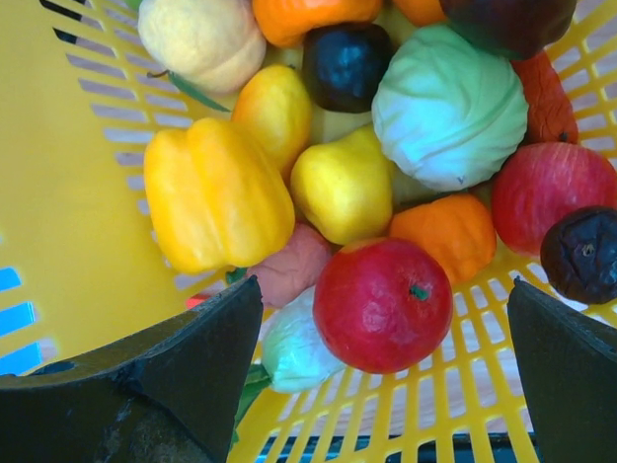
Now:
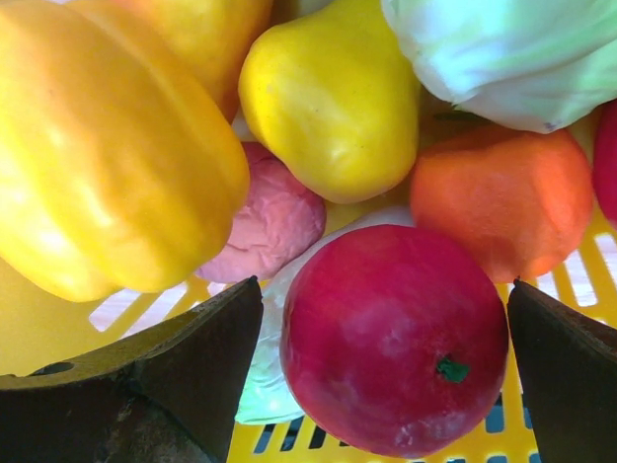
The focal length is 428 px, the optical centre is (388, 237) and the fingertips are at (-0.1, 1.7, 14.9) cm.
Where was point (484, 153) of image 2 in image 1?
[429, 204]
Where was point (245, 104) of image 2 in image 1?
[296, 181]
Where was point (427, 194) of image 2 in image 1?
[399, 229]
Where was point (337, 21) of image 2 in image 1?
[348, 142]
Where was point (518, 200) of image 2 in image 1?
[450, 224]
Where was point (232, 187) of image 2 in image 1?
[289, 221]
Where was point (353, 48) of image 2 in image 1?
[357, 153]
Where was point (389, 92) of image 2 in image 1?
[377, 174]
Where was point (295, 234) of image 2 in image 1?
[315, 266]
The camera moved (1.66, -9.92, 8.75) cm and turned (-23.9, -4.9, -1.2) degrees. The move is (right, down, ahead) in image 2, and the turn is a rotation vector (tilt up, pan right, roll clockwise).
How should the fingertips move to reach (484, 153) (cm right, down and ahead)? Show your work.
Same point in image 1: (429, 204)
Lens distortion: small
With the camera's turn undone = (429, 204) rotated by (23.9, 4.9, 1.2) degrees = (478, 6)
Disparity in y = 6 - 153 = -147 px
Pixels from centre = 6 - 237 = -231 px
Depth = (focal length * move down - pixels from centre * move ahead) / disparity = (428 * (-9.92) - (-231) * 8.75) / (-147) = (-4245.76 - (-2021.25)) / (-147) = -2224.51 / (-147) = 15.1 cm
Right of the camera = (x - centre x) * depth / focal length = (484 - 388) * 15.1 / 428 = 3.4 cm
Down from the camera = (y - centre y) * depth / focal length = (153 - 237) * 15.1 / 428 = -3.0 cm
Offset = (right, down, depth) - fingertips = (3.4, -3.0, 15.1) - (-0.1, 1.7, 14.9) = (3.5, -4.7, 0.2) cm
Is that point where the fingertips would close? no
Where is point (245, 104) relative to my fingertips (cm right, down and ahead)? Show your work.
Same point in image 1: (296, 181)
Lens distortion: small
With the camera's turn undone = (296, 181) rotated by (23.9, 4.9, 1.2) degrees = (326, -23)
Disparity in y = -23 - 104 = -127 px
Pixels from centre = -23 - 237 = -260 px
Depth = (focal length * move down - pixels from centre * move ahead) / disparity = (428 * (-9.92) - (-260) * 8.75) / (-127) = (-4245.76 - (-2275)) / (-127) = -1970.76 / (-127) = 15.5 cm
Right of the camera = (x - centre x) * depth / focal length = (245 - 388) * 15.5 / 428 = -5.2 cm
Down from the camera = (y - centre y) * depth / focal length = (104 - 237) * 15.5 / 428 = -4.8 cm
Offset = (right, down, depth) - fingertips = (-5.2, -4.8, 15.5) - (-0.1, 1.7, 14.9) = (-5.1, -6.5, 0.6) cm
Is that point where the fingertips would close? no
